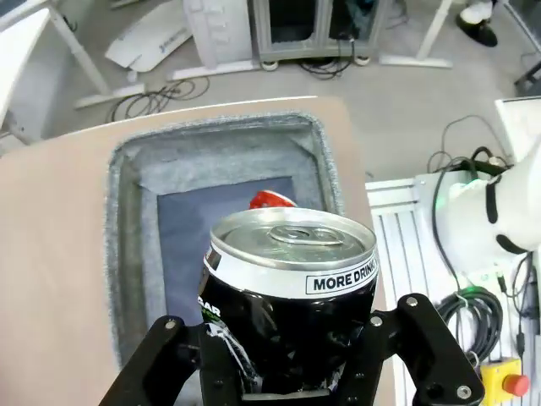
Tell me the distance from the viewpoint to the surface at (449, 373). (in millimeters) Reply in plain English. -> The camera is separated from the surface at (449, 373) by 71 millimeters.
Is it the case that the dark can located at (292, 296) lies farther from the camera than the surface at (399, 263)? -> no
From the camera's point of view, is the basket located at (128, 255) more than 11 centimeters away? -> yes
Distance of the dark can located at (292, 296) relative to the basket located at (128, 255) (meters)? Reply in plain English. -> Between the basket located at (128, 255) and the dark can located at (292, 296), the distance is 0.252 meters.
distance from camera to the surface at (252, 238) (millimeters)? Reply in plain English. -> The surface at (252, 238) lies at roughly 107 millimeters from the camera.
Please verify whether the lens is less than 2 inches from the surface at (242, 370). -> no
